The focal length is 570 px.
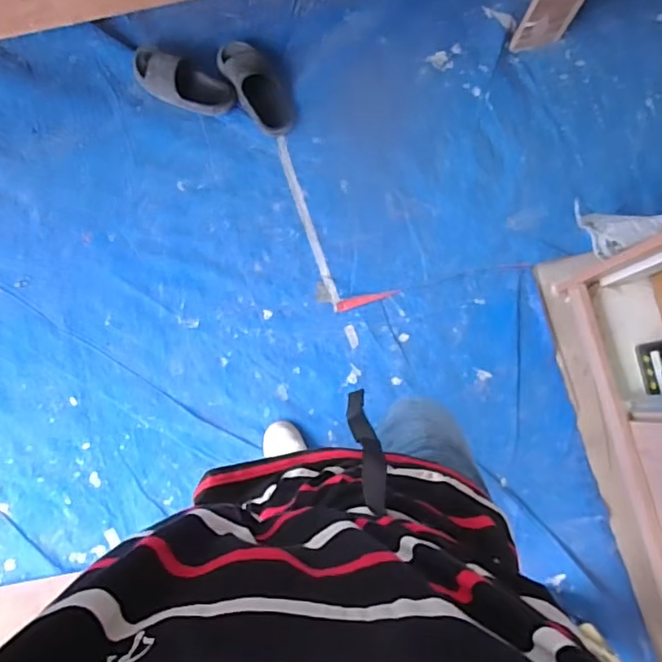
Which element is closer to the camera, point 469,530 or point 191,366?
point 469,530

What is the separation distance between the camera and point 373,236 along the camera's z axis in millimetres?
1504

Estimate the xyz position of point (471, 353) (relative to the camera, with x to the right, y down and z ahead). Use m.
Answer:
(0.369, 0.059, 1.508)

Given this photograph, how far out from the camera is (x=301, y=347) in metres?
1.481

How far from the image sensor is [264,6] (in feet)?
5.372

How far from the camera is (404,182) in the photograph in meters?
1.532

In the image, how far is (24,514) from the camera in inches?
54.79

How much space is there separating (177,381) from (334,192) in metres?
0.650

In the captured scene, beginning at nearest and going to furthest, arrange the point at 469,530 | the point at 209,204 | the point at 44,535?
the point at 469,530 < the point at 44,535 < the point at 209,204

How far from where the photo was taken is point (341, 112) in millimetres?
1570

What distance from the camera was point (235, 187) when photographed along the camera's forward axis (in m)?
1.550

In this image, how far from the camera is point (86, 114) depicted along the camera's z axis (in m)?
1.583

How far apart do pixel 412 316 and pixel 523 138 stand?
23.67 inches

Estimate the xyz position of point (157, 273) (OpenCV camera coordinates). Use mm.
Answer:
(-460, -152, 1511)

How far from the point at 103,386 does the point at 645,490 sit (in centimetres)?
135.0

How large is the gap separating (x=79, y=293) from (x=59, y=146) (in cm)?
42.8

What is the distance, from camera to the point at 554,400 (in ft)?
4.931

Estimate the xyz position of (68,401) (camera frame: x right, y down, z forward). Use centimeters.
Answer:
(-66.9, 17.9, 144.6)

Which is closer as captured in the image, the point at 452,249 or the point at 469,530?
the point at 469,530

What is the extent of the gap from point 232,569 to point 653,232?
112.8cm

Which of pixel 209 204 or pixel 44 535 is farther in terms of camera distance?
pixel 209 204

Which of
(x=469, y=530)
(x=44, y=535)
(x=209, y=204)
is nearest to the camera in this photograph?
(x=469, y=530)

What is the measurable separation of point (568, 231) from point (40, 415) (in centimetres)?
147.4
